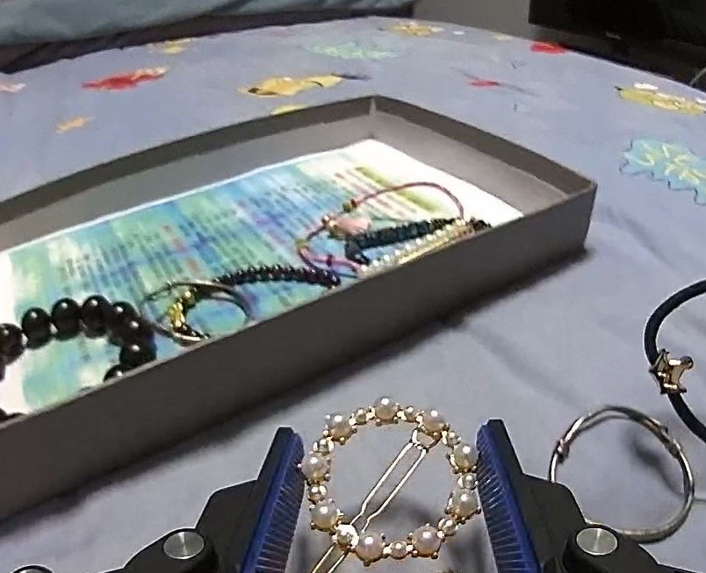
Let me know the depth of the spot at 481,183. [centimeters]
31.2 cm.
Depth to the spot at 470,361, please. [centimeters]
19.2 cm.
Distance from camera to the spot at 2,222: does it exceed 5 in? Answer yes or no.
Yes.
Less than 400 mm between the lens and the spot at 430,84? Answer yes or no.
No.
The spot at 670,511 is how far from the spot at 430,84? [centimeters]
54.2 cm.
